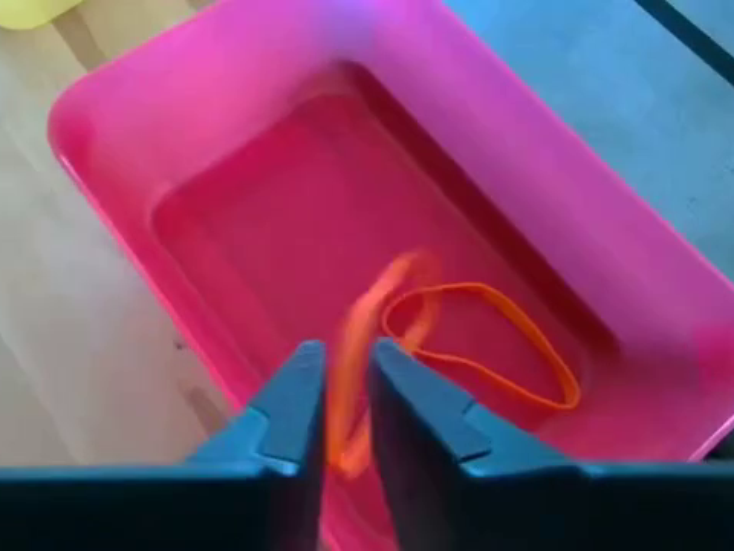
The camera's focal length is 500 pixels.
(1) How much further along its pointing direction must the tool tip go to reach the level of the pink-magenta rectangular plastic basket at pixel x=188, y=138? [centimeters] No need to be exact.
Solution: 10
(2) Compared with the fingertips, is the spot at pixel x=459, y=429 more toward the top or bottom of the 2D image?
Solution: bottom
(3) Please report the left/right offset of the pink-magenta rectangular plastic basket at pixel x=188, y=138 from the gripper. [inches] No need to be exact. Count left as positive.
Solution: 2
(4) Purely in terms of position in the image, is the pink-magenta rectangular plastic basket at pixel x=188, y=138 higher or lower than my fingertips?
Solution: higher
